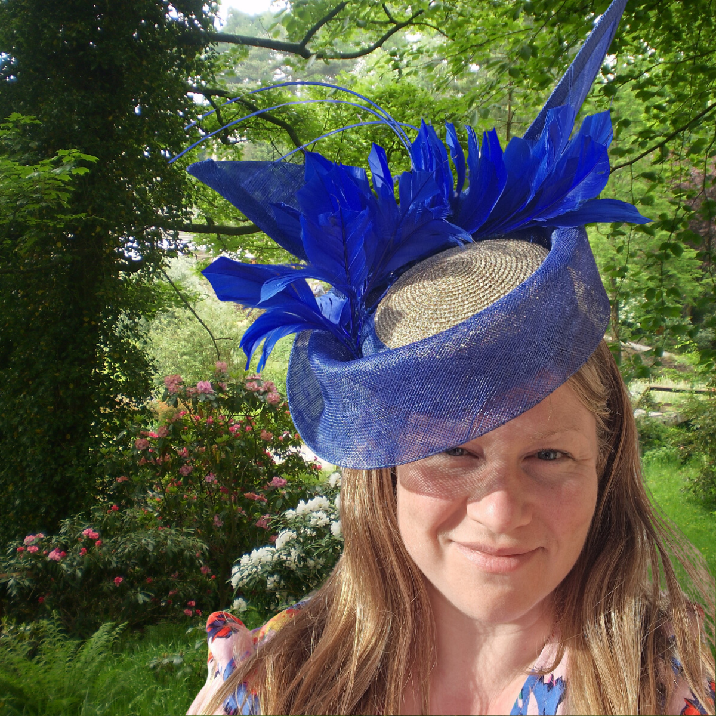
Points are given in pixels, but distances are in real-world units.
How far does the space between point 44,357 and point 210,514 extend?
2.57 metres

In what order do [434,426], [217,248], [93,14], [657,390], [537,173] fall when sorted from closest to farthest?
[434,426] < [537,173] < [93,14] < [217,248] < [657,390]

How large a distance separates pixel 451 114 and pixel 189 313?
12.7m

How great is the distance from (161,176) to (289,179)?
238 inches

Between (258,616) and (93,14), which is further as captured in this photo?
(93,14)

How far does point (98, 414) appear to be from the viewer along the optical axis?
607 centimetres

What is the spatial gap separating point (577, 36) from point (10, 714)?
15.7ft

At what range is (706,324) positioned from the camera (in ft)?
10.0

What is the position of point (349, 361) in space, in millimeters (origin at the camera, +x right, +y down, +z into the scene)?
(-13, 6, 942)

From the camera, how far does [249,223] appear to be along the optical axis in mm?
8930

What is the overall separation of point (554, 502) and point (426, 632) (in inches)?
16.9

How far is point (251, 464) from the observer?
516 cm

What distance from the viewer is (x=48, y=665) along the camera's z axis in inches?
123

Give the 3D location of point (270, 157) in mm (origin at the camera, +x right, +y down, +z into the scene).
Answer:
(-1339, -3076, 8797)

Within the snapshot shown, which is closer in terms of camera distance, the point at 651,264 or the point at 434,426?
the point at 434,426

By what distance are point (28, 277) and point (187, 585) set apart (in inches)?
141

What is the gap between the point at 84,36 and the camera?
5.96 m

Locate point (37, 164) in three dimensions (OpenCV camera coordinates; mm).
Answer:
(-2517, -1518, 4516)

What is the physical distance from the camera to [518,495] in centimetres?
91

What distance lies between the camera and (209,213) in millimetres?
8812

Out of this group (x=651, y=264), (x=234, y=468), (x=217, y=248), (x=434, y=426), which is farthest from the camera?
(x=217, y=248)

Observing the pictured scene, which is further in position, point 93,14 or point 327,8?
point 327,8

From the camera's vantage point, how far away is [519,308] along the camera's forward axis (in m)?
0.83
